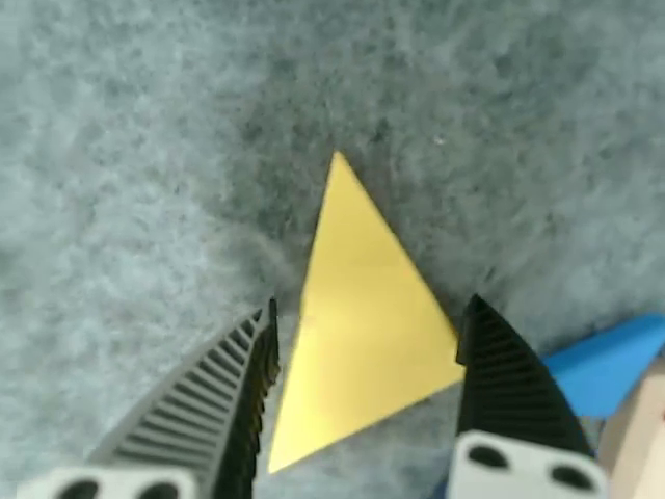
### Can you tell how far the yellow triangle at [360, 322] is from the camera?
Approx. 4.6 in

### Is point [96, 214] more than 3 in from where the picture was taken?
Yes

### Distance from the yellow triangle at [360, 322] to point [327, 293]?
Approx. 0.4 in

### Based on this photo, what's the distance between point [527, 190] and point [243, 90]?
Approx. 2.7 in

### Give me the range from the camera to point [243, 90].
Approx. 3.9 in

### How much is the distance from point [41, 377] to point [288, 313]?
Approx. 2.7 in

